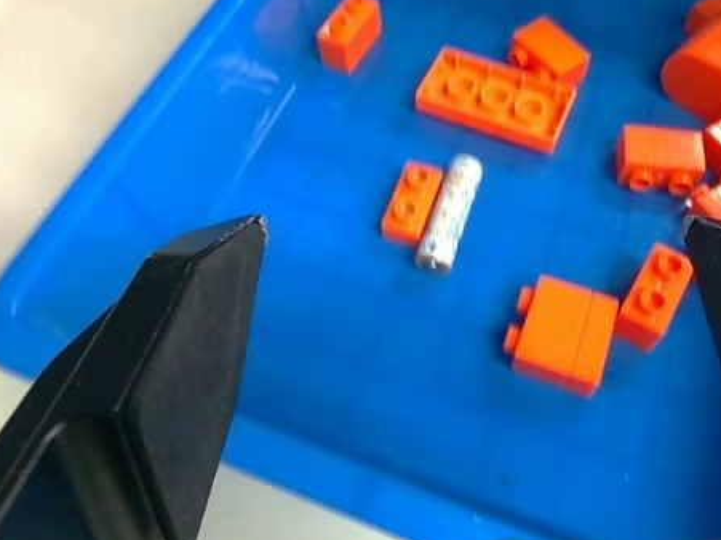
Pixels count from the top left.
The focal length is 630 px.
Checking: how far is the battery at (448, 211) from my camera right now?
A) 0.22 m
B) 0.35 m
A
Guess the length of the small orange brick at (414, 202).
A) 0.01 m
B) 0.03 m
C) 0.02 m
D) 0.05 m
B
